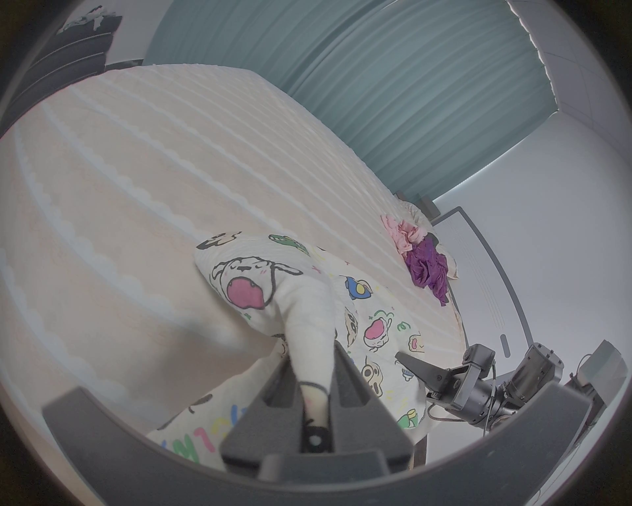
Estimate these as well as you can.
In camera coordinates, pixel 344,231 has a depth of 36.1 cm.
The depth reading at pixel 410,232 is 63.8 cm.
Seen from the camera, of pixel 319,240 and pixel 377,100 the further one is pixel 377,100.
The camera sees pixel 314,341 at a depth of 7.1 cm.
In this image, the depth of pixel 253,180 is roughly 24.8 cm.
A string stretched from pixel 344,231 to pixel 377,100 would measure 140.4 cm.
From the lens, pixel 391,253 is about 50.6 cm away.
